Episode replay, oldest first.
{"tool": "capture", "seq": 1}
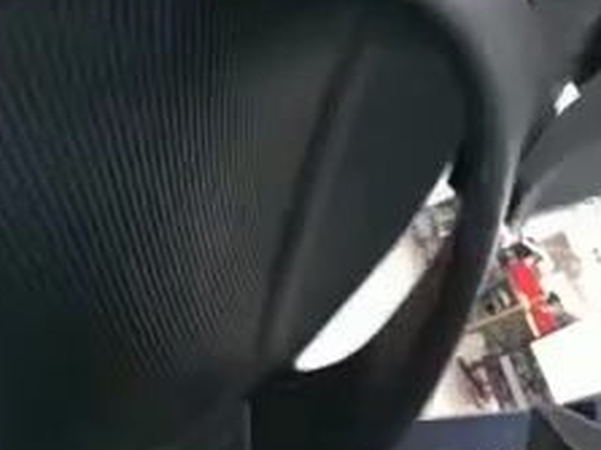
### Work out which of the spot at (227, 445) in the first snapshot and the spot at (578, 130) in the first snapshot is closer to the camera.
The spot at (227, 445) in the first snapshot

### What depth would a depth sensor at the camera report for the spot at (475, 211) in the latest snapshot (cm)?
11.4 cm

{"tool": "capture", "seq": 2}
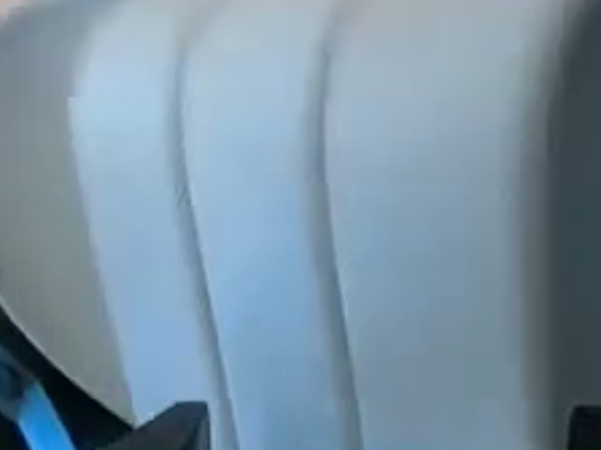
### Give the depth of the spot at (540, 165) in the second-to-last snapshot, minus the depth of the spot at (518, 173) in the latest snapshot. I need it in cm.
6.3 cm

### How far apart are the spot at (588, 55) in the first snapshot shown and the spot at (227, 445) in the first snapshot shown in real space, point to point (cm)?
11.6 cm

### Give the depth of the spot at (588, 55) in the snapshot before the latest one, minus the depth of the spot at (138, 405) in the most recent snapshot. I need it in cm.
3.6 cm

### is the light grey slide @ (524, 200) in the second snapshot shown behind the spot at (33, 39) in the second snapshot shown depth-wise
Nope

